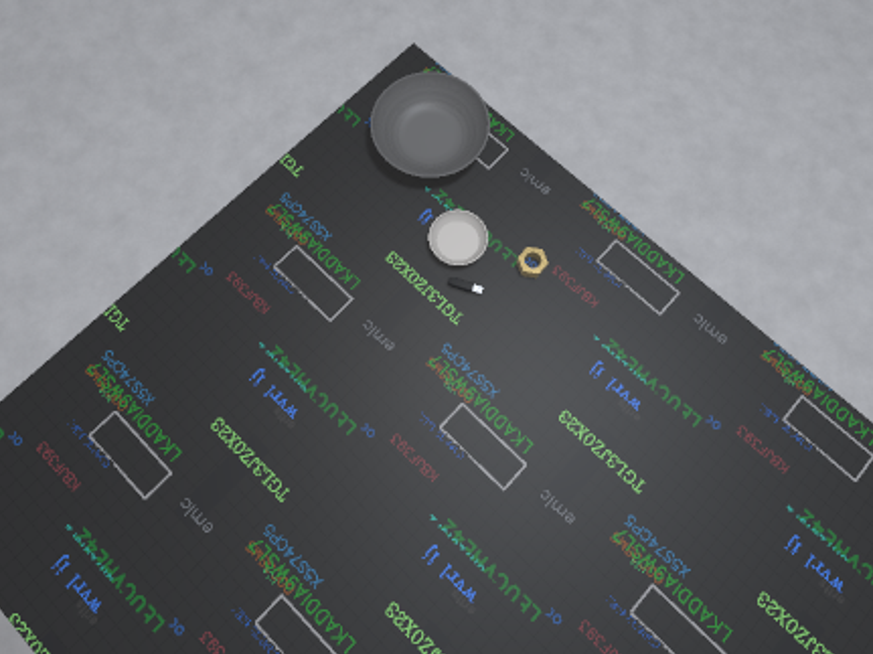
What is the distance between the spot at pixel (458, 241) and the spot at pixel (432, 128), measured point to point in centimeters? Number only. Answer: 16.2
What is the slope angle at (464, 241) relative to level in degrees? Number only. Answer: 0
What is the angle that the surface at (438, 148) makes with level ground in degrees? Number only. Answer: 1
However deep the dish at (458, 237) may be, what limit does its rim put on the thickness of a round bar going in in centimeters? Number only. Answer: 7.0
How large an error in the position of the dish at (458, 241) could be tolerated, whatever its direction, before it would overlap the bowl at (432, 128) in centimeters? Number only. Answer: 4.3
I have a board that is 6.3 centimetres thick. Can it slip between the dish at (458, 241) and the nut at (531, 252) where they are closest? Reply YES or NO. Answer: NO
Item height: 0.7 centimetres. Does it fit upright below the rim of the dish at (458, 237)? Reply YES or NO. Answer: YES
